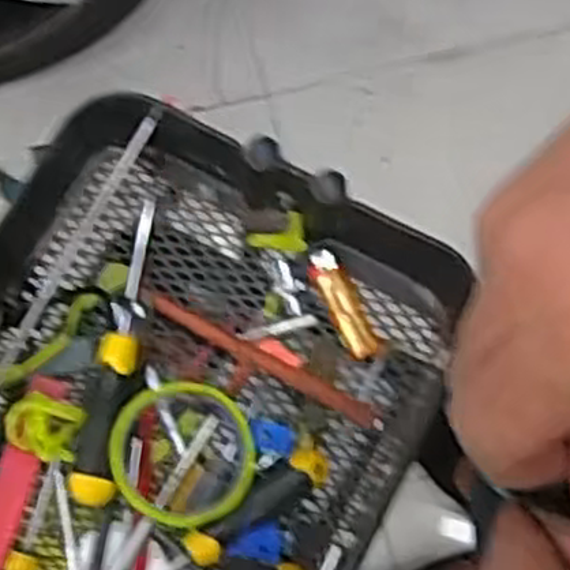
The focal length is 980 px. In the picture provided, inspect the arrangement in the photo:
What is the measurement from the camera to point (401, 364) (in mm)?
699

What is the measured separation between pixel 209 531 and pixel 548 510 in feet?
1.279

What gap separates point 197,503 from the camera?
63.1 centimetres

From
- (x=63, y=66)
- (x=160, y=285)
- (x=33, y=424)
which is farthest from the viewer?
(x=63, y=66)

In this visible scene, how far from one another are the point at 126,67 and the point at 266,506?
1.001 meters

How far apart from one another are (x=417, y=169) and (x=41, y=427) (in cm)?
92.5

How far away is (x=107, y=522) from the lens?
65.0cm

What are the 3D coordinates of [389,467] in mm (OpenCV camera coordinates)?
(71, 124, 677)

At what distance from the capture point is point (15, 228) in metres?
0.663

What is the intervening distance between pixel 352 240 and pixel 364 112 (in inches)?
31.88

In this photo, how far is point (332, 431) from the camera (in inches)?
26.77

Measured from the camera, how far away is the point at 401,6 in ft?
5.047

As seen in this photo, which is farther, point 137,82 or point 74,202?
point 137,82

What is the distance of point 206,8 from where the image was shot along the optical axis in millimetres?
1494

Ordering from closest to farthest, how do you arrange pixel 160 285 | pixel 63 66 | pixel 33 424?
pixel 33 424 < pixel 160 285 < pixel 63 66

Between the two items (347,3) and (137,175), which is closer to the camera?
(137,175)

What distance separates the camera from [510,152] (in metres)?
1.466

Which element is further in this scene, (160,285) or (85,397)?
(160,285)

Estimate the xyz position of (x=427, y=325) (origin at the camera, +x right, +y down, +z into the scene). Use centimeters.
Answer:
(10.2, 2.9, 71.0)

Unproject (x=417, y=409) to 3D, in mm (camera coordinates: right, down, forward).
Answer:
(91, 86, 685)

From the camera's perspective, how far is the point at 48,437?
0.647 m

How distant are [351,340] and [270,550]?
15.4 cm

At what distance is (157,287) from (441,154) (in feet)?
2.772
